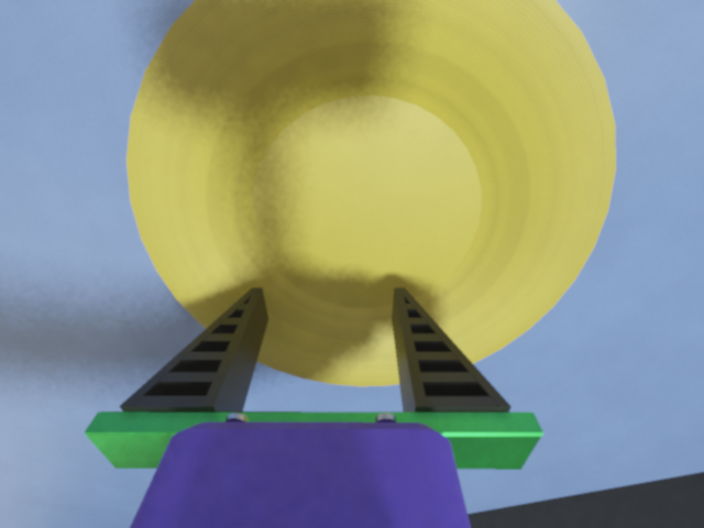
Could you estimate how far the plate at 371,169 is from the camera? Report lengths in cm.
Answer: 11.0 cm
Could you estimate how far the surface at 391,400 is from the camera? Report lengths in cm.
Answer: 18.6 cm
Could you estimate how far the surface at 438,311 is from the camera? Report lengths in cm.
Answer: 13.7 cm
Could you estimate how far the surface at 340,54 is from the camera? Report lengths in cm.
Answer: 8.7 cm
